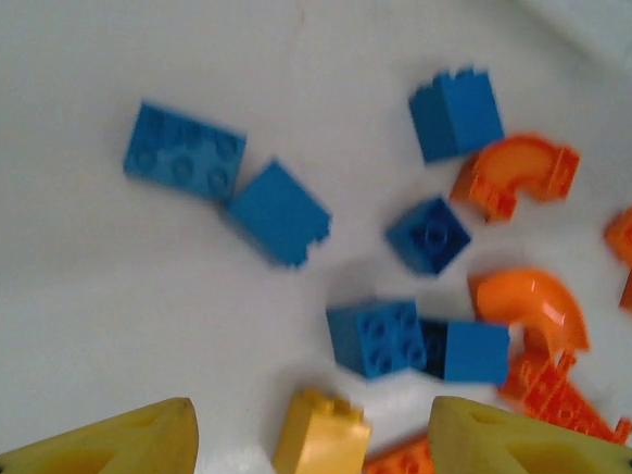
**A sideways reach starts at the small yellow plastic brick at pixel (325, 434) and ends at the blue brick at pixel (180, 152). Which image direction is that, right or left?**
left

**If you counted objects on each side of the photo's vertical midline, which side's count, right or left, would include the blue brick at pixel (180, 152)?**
left

